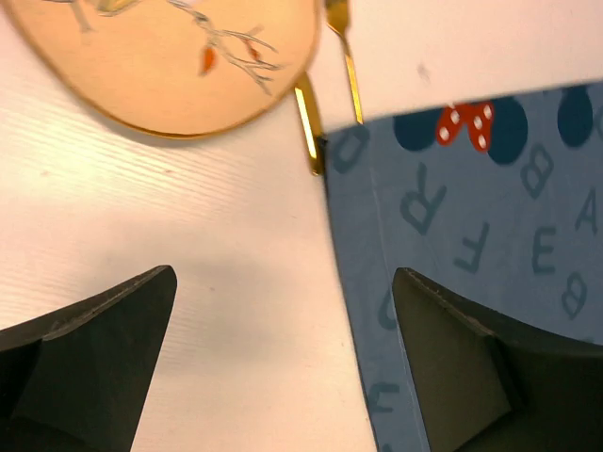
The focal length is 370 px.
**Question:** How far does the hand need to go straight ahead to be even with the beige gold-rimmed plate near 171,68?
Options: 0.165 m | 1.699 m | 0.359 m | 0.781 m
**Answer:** 0.165 m

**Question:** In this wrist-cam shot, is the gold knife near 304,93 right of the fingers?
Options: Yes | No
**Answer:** Yes

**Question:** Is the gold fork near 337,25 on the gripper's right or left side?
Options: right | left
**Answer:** right

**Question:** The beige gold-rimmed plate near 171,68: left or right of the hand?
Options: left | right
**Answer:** left

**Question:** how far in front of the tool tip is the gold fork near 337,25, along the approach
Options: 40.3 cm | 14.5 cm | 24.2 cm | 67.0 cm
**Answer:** 24.2 cm

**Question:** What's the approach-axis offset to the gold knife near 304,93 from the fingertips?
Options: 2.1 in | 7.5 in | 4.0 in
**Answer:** 7.5 in

